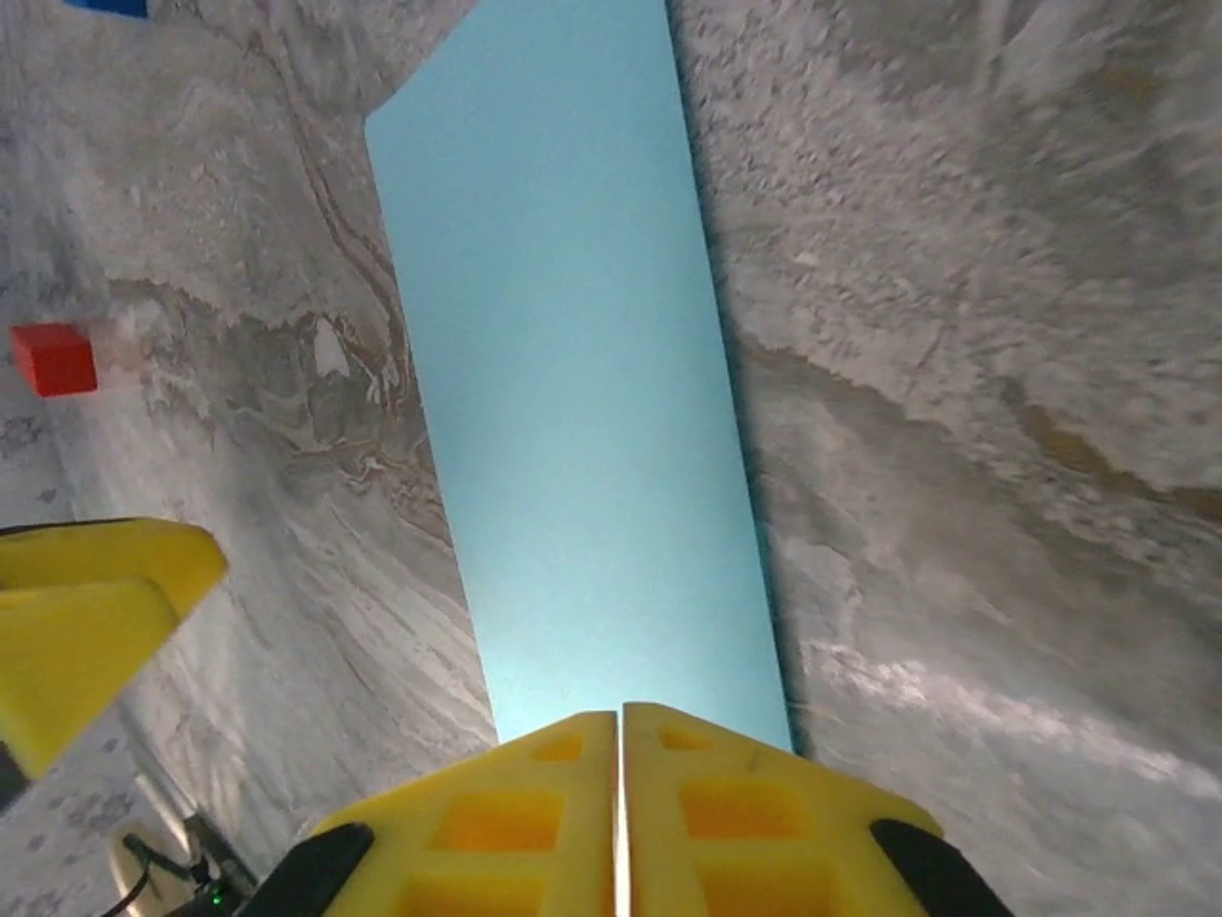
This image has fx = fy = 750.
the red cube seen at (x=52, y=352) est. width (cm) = 4.4
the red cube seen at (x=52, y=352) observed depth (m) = 0.434
